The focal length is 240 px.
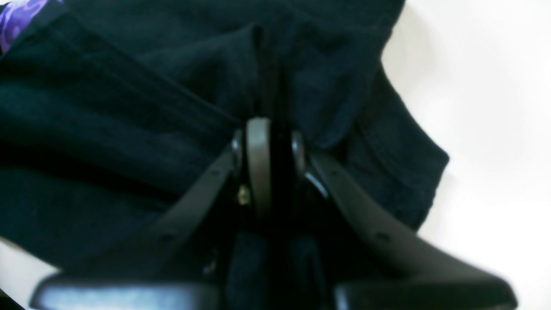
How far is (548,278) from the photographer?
0.402 feet

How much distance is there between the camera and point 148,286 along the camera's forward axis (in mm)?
39

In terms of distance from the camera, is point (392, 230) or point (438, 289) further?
point (392, 230)

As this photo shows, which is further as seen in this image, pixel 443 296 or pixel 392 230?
pixel 392 230

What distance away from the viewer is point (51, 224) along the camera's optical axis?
13.2cm

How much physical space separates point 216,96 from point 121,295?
11.4cm

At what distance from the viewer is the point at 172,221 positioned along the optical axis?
0.205ft

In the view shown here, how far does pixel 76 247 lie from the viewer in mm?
129

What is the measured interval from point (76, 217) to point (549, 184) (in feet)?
0.873

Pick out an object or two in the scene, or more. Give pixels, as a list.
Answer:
- cloth (107, 129)

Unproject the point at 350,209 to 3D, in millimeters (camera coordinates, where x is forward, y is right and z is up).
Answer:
(65, 20, -15)

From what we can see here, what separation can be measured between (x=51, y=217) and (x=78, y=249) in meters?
0.025

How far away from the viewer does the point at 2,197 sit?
13.4 cm

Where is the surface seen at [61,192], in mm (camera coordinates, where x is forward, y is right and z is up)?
(136, -125, -21)

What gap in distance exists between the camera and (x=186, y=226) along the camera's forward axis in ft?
0.197

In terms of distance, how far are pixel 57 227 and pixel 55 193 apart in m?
0.020

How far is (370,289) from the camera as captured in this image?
38 mm
